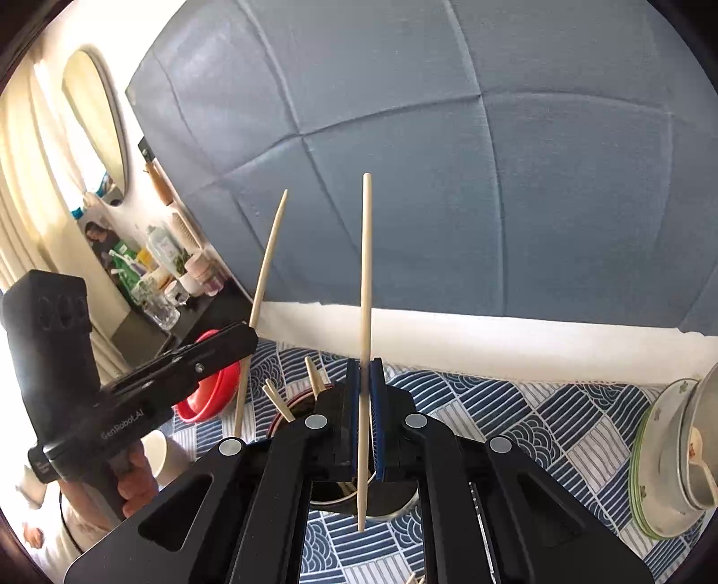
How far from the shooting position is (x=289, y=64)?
0.717ft

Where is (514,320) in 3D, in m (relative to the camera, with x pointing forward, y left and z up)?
(0.367, -0.234, -0.033)

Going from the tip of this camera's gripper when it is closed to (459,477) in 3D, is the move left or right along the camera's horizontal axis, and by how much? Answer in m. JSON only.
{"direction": "right", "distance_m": 0.024}

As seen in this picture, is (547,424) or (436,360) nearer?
(547,424)

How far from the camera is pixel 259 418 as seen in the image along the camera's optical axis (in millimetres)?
405

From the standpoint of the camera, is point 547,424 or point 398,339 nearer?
point 547,424

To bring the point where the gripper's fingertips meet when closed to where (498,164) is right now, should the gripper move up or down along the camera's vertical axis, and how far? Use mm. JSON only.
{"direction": "up", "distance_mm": 168}

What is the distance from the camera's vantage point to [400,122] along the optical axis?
0.768ft

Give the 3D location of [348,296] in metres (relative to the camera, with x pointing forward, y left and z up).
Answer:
(0.500, 0.018, 0.004)

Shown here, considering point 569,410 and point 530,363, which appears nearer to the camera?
point 569,410

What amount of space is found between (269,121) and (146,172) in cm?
42.4

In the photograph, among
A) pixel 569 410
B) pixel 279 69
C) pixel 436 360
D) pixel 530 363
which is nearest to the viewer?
pixel 279 69

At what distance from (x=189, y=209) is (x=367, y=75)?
0.481m

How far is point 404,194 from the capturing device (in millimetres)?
298

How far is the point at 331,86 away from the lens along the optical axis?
227 mm

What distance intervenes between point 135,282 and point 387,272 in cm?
96.7

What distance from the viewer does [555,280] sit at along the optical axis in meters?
0.285

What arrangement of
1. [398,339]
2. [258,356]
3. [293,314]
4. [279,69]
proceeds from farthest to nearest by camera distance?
[293,314] → [258,356] → [398,339] → [279,69]

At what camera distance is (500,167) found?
225 mm

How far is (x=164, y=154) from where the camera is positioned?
39.7cm

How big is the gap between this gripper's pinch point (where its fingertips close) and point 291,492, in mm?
79

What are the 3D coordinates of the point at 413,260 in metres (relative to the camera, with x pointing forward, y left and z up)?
(0.370, -0.075, 0.053)

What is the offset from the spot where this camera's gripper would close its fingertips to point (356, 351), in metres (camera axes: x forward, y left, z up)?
(0.323, 0.004, -0.051)

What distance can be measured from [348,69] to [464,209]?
0.197m

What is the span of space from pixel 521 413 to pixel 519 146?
301 mm

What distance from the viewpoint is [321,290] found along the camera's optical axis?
52.1 cm

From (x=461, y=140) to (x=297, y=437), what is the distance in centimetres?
27.2
